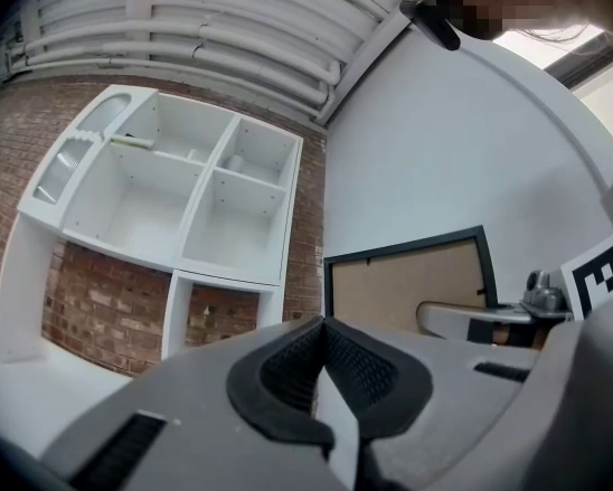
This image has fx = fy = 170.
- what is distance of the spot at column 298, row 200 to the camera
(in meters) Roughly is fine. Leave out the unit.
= 1.03
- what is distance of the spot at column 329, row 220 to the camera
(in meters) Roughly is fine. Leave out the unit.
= 1.01
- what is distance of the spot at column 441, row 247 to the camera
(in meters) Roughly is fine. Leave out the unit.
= 0.14
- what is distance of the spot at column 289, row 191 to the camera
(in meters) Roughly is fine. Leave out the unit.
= 0.60
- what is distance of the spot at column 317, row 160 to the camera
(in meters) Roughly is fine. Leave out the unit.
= 1.22
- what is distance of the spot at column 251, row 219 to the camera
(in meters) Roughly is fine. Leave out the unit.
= 0.77
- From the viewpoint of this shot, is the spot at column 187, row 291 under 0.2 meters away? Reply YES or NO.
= NO
